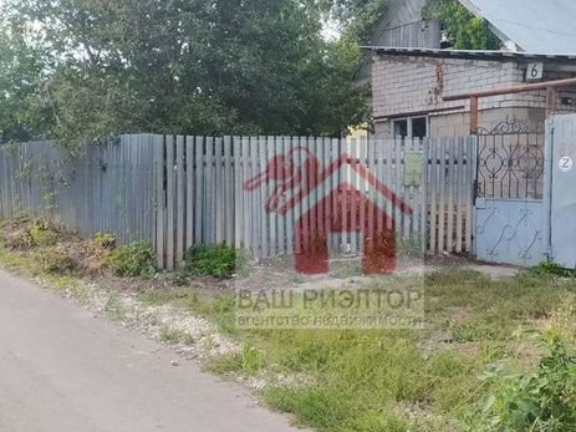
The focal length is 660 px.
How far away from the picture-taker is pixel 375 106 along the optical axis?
16229 mm

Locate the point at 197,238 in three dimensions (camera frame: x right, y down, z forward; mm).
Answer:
(-1226, 306, 9021)

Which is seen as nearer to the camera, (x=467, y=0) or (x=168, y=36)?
(x=168, y=36)

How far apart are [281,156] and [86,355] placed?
15.1 feet

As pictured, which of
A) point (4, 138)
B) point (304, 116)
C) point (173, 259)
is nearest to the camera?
point (173, 259)

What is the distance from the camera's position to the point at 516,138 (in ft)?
38.0

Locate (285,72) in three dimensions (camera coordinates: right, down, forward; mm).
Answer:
(-44, -2963, 13769)

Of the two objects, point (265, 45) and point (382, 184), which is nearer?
point (382, 184)

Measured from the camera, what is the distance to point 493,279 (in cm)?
811

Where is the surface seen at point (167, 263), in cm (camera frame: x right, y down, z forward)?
(-160, 63, 884)

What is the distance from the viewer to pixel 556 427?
11.0 feet

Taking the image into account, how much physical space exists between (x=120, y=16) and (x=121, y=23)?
0.10 metres

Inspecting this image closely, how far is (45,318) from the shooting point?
7098mm

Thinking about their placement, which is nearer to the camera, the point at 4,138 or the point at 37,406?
the point at 37,406

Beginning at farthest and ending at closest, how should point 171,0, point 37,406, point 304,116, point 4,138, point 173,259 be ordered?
1. point 4,138
2. point 304,116
3. point 171,0
4. point 173,259
5. point 37,406

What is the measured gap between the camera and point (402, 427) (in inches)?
153

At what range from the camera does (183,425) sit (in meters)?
4.19

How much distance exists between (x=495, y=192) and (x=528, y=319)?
5.01 metres

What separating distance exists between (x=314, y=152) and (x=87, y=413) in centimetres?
603

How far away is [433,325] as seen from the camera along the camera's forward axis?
239 inches

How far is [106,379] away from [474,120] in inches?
279

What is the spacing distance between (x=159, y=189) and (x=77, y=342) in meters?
3.06

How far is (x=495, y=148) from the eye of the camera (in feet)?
34.5
